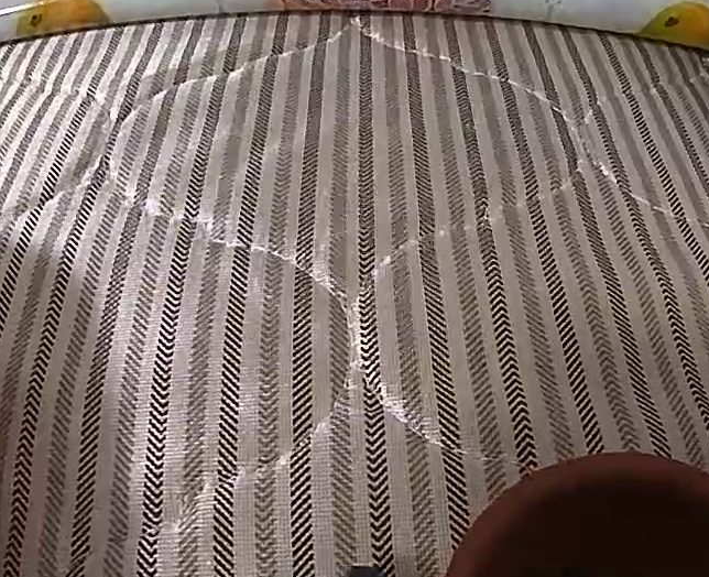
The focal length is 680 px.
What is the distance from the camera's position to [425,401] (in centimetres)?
14.8

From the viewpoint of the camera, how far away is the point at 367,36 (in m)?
0.244

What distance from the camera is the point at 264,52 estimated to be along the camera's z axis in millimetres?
235

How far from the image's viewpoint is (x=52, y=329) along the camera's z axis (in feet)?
0.522

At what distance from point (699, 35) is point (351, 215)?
17.8 cm

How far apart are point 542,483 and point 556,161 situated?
126mm

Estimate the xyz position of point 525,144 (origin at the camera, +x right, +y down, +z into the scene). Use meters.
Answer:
(0.052, -0.047, 0.207)

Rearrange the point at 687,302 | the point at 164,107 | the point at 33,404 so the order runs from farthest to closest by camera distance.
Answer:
the point at 164,107 > the point at 687,302 > the point at 33,404

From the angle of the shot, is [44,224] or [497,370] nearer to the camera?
[497,370]

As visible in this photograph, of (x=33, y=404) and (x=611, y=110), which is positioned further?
(x=611, y=110)

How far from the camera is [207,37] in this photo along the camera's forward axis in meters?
0.241

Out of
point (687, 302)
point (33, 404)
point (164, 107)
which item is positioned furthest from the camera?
point (164, 107)

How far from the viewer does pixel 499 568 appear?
0.103 metres

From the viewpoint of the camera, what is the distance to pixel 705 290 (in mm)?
172

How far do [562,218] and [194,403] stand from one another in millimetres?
113

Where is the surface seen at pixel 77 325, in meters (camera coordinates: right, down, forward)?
(-0.070, 0.007, 0.160)

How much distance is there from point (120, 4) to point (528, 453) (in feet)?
0.714

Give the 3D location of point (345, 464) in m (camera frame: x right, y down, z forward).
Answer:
(-0.002, 0.036, 0.138)

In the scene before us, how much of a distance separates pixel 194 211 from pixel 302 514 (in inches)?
3.63

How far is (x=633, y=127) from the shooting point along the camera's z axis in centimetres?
21.9

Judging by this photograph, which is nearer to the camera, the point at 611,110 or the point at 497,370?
the point at 497,370

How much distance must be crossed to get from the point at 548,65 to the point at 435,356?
141 mm

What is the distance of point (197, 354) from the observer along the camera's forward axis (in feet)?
0.507
